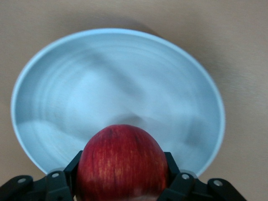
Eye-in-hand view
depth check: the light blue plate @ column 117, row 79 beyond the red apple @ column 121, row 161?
yep
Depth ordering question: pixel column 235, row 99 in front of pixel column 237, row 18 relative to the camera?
nope
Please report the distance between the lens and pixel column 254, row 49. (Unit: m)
0.143
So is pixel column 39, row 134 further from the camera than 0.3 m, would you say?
nope
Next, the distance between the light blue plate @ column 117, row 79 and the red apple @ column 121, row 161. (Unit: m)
0.077
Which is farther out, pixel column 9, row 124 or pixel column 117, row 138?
pixel column 9, row 124
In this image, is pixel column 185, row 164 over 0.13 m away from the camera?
yep
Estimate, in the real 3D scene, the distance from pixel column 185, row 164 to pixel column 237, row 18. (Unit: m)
0.155
